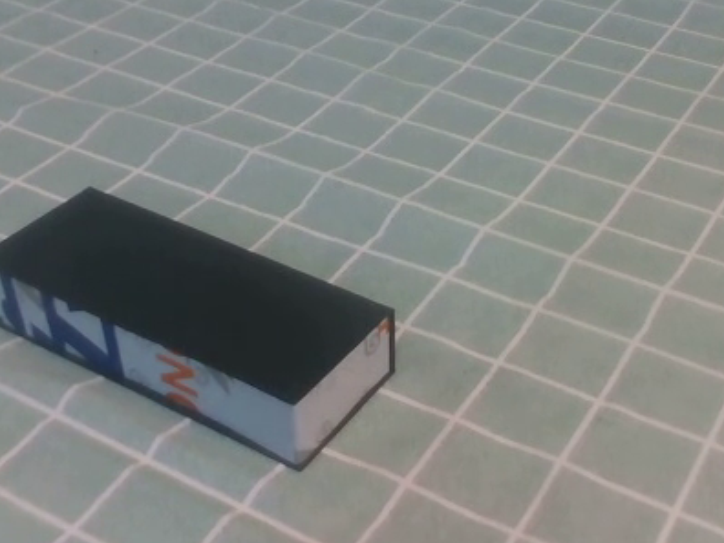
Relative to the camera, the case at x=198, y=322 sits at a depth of 45.8 cm.
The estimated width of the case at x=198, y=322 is 7.5 cm.
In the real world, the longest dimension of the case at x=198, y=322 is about 17.0 cm.
